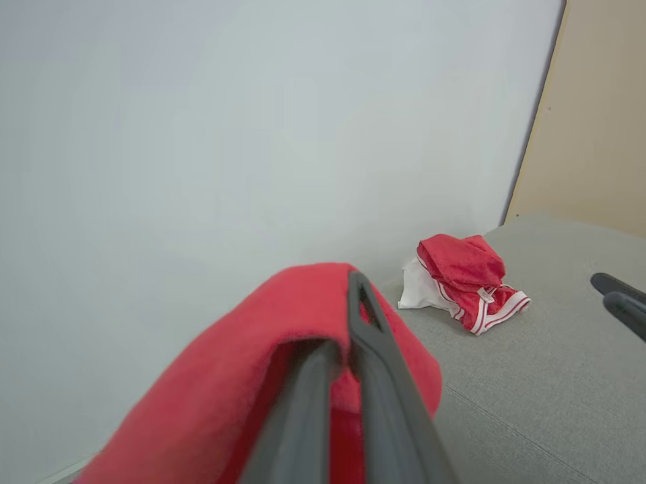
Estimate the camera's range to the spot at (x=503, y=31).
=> about 1064 millimetres
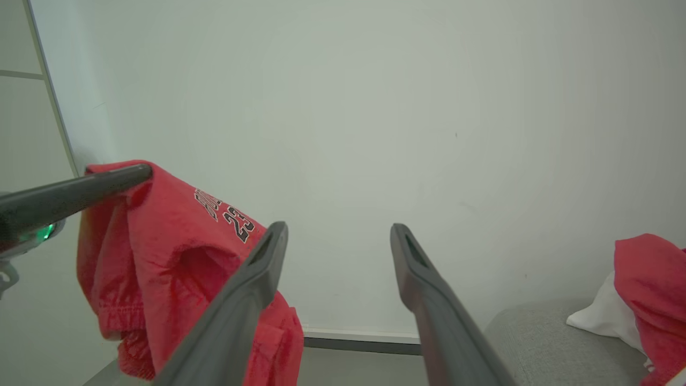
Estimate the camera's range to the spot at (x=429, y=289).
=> about 81 millimetres
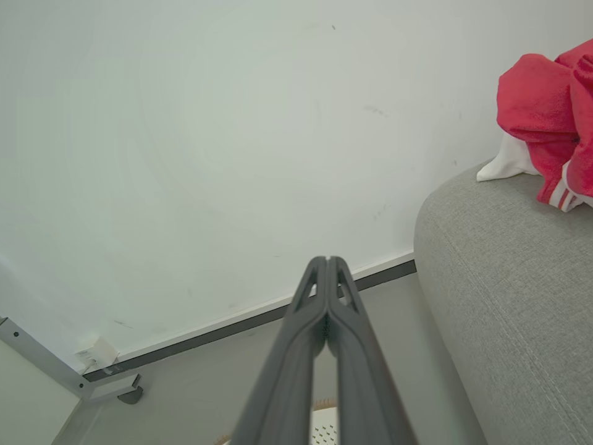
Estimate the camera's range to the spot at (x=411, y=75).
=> about 598 millimetres
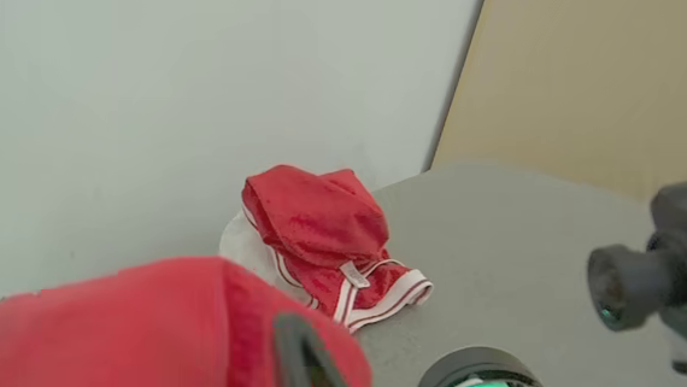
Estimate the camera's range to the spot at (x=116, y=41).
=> about 737 millimetres
